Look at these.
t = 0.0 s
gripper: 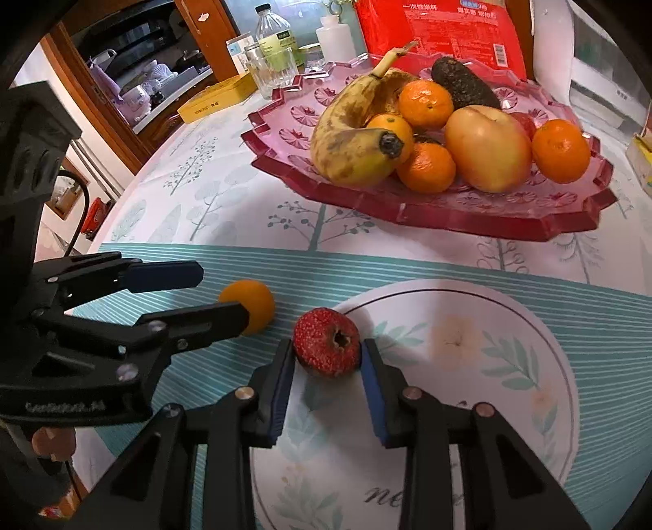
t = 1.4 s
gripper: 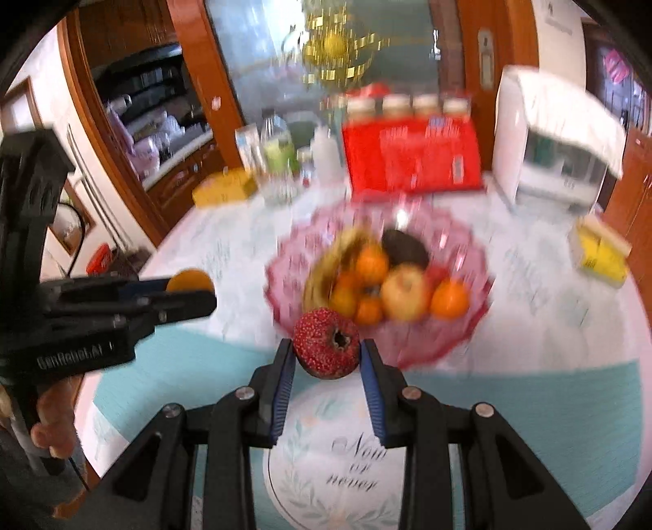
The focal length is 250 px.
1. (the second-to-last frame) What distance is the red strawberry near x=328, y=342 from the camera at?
0.110 m
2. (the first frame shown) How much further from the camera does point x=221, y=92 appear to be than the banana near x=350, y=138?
0.275 m
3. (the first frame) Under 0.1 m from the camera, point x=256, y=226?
no
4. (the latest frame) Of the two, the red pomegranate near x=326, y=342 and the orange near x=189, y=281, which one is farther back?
the orange
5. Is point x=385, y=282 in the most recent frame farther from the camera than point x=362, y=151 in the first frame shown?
yes
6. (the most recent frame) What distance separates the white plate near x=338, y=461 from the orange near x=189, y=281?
0.223 m
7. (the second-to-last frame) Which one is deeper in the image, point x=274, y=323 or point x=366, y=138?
point x=274, y=323
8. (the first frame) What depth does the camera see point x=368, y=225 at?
0.166 m
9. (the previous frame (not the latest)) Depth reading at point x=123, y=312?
0.196 m
